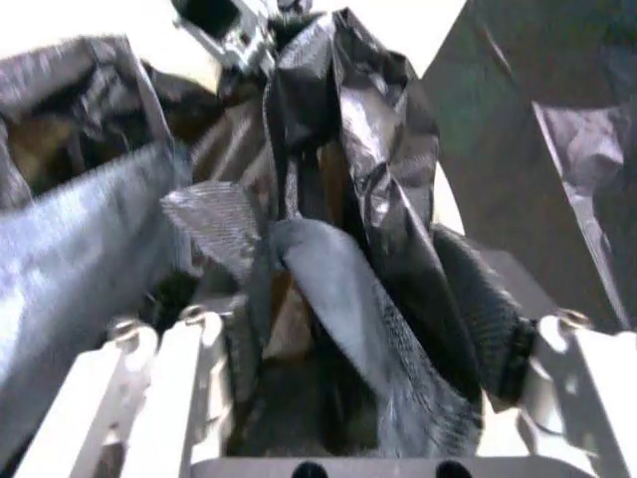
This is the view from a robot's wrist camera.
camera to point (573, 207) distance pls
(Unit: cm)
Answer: 25.8 cm
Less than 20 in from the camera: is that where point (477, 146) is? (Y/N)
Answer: Y
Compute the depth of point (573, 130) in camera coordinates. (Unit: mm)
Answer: 266 mm
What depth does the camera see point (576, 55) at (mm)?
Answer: 269 mm
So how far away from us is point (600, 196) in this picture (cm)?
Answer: 24.1 cm
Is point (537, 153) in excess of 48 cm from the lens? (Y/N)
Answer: N
